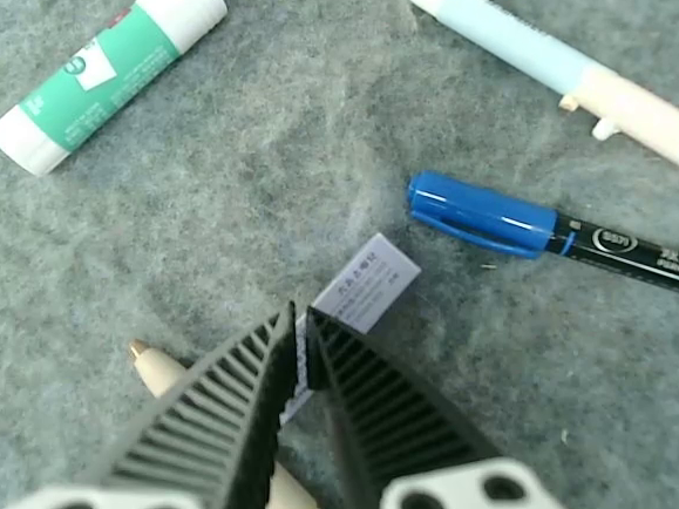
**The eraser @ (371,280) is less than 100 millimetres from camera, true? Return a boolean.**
false

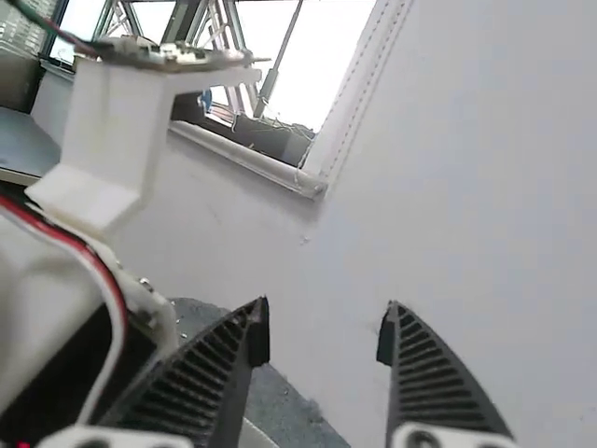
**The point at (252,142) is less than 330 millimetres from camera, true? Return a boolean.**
false

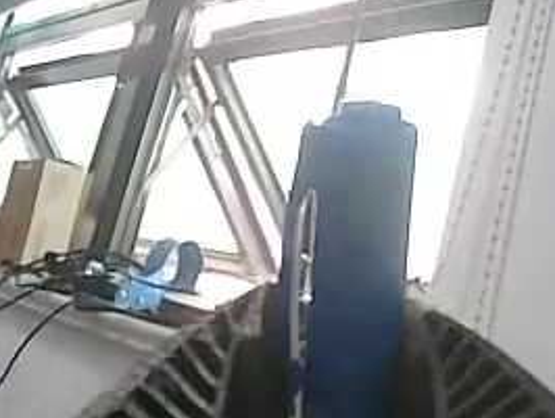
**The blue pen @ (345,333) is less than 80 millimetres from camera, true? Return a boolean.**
false

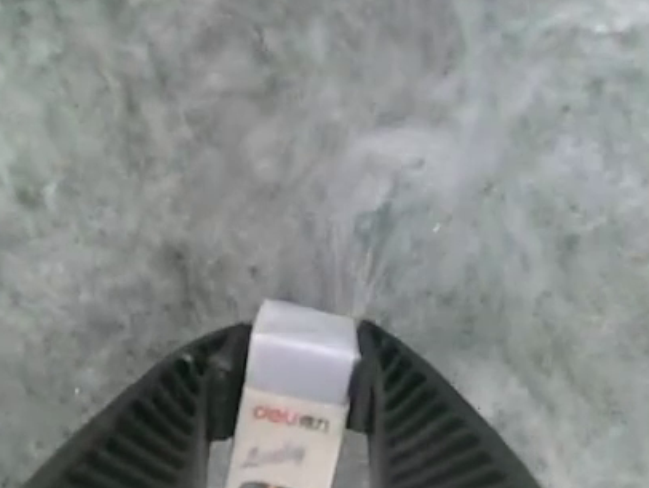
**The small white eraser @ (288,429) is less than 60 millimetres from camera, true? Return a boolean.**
false

